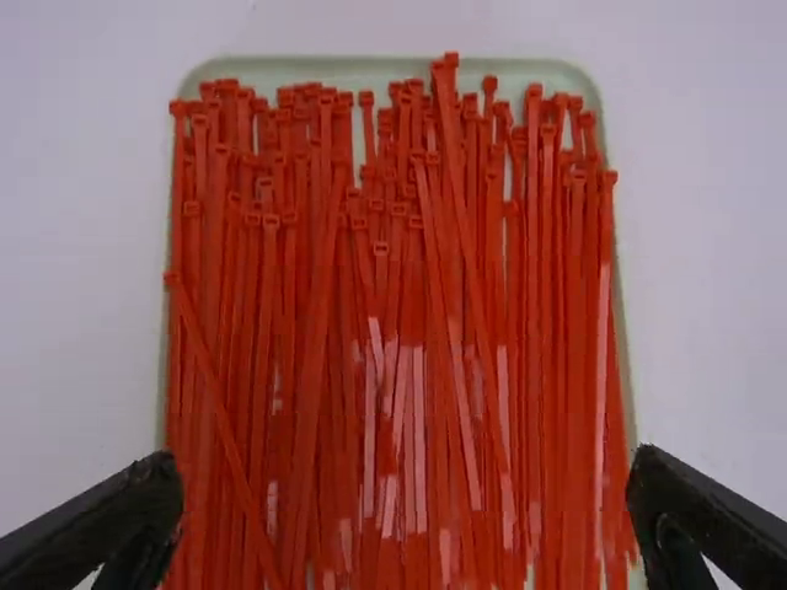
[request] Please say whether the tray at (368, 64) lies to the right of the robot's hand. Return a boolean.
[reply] false
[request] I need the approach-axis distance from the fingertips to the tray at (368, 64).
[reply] 27.1 centimetres
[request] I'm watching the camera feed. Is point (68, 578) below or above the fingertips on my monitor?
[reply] below
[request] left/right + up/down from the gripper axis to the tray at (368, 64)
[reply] 2.3 centimetres to the left and 7.3 centimetres up
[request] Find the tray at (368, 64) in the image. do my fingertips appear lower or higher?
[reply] lower
